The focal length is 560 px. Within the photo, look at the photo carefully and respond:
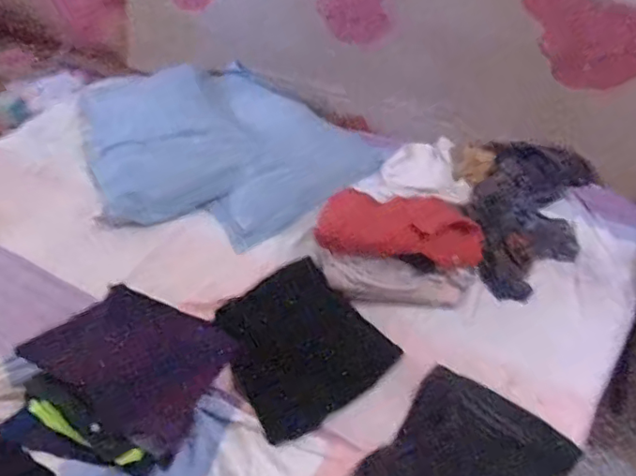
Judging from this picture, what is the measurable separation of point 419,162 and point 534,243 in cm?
35.3

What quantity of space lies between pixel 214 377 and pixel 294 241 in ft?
1.33

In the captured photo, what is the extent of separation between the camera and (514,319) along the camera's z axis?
1.09 meters

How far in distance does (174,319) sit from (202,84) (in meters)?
0.87

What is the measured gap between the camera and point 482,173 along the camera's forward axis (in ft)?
4.33

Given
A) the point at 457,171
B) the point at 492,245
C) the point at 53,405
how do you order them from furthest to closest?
the point at 457,171 → the point at 492,245 → the point at 53,405

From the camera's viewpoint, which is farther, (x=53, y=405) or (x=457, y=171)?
(x=457, y=171)

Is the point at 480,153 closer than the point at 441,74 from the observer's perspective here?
Yes

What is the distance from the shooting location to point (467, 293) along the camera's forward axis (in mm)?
1107

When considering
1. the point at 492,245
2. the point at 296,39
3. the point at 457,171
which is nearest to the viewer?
the point at 492,245

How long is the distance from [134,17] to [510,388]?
6.241 feet

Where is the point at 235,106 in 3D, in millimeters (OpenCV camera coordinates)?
(-235, -378, 1595)

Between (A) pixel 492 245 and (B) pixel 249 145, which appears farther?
(B) pixel 249 145

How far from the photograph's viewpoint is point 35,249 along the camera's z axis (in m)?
1.35

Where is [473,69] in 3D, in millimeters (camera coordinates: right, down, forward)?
(408, -443, 1463)

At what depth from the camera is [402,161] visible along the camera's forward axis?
4.574 ft

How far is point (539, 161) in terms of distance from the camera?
4.384ft

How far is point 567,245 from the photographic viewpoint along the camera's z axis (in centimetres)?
117.7

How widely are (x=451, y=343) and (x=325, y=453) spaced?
311 mm

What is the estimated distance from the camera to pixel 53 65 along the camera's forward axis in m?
2.32

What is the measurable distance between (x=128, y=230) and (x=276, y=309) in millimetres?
496

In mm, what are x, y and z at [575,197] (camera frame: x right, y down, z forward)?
(583, -92, 1260)

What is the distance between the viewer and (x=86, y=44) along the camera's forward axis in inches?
91.16
